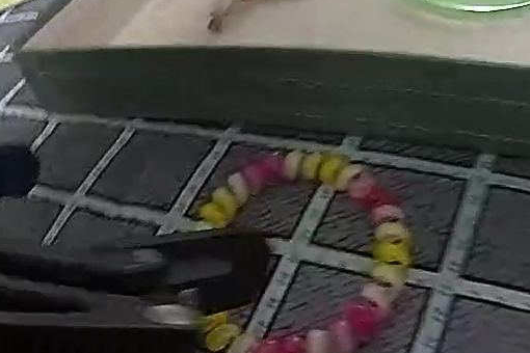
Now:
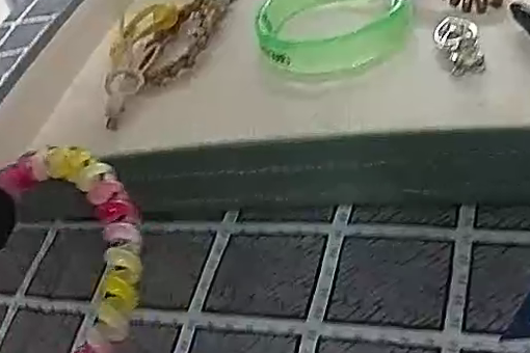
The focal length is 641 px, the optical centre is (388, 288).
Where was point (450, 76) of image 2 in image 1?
out of view
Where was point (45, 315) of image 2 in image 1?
[108, 220]
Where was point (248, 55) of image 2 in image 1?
out of view
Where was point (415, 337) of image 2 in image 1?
out of view
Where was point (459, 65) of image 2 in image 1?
out of view
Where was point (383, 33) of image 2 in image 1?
out of view
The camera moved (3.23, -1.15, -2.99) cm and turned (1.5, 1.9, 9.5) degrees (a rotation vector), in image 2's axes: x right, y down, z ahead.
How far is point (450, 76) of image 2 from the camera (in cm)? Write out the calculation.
In image 1: out of view, so can't triangulate
Depth by eye ≈ 25.0 cm
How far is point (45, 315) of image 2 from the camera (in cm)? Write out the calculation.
In image 1: (108, 220)
Lens distortion: too large to triangulate
Depth by eye ≈ 21.7 cm
